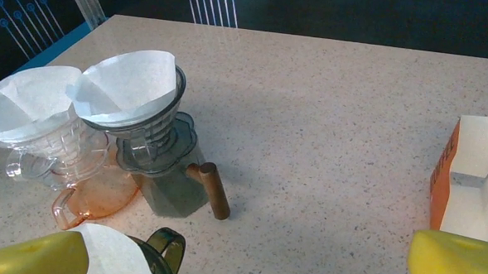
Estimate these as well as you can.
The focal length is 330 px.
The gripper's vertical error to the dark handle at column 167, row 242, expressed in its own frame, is 7.8 cm down.
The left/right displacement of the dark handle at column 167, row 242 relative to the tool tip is 4.7 cm left.
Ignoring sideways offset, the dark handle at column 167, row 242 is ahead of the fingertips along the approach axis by 7.7 cm.
